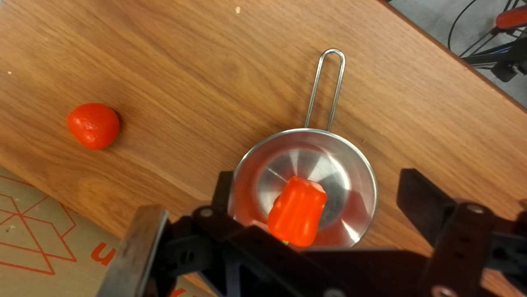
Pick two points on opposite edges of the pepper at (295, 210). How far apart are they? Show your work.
Real size: about 4.1 cm
Edge pixels: (274, 203), (319, 219)
Apparent size = sqrt((319 - 274)^2 + (219 - 203)^2) = 48 px
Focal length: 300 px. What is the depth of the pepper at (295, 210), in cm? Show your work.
Depth = focal length * real size / apparent size = 300 * 4.1 / 48 = 25.6 cm
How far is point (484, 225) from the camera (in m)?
0.103
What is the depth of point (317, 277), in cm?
7.3
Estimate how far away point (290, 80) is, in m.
0.277
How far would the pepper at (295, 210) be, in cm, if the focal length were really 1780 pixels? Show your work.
Depth = focal length * real size / apparent size = 1780 * 4.1 / 48 = 152.0 cm
